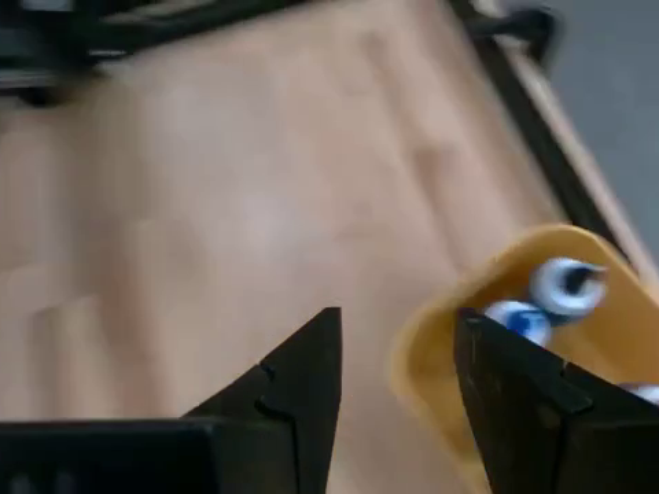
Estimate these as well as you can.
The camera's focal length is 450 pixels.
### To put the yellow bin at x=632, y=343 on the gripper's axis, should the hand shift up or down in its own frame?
down

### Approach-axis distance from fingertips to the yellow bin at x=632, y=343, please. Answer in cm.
13.5 cm

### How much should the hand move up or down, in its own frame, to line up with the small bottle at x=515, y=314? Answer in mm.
down: 47 mm

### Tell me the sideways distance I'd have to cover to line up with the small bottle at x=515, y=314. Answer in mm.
right: 63 mm

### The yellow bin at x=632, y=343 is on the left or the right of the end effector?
right

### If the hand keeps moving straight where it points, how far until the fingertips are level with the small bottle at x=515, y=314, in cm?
8.9 cm

